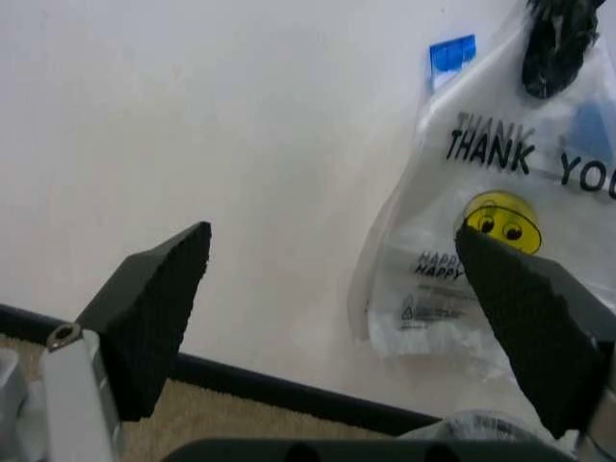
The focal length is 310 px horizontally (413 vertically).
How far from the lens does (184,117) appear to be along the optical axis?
0.430m

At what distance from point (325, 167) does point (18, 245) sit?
0.504 metres

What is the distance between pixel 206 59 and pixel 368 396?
1.683 ft

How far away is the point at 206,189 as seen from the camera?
464 mm

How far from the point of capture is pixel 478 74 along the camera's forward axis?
363mm

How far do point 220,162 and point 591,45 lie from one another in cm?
47.6

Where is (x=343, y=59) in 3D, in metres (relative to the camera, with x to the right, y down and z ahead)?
(0.048, -0.169, 0.402)

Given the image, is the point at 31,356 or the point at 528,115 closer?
the point at 528,115

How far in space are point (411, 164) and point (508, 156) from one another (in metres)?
0.151

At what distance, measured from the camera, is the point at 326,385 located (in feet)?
1.936

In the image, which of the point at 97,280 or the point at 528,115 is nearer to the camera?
the point at 528,115

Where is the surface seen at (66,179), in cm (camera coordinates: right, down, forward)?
(-35.8, -6.1, 46.2)

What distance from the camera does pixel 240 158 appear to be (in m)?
0.447

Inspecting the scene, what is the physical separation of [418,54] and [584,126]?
0.704ft

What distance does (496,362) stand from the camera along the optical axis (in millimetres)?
503

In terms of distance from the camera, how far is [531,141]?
0.403 meters

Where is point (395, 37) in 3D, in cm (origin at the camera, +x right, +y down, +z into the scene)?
(11.3, -18.6, 39.3)

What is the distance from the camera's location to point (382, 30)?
39.0 cm

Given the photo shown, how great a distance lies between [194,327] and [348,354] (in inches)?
10.90

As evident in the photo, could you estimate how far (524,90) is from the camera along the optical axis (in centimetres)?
39.0
